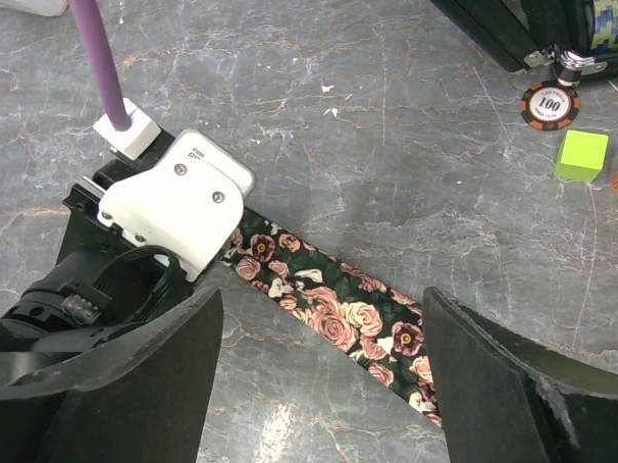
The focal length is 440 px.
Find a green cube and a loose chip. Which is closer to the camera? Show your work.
Green cube: pixel (580, 155), depth: about 28.7 cm
Loose chip: pixel (549, 104), depth: about 32.1 cm
Compare the depths: 28.7 < 32.1
Answer: green cube
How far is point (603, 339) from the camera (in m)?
0.280
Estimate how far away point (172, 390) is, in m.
0.100
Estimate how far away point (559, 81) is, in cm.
31.4
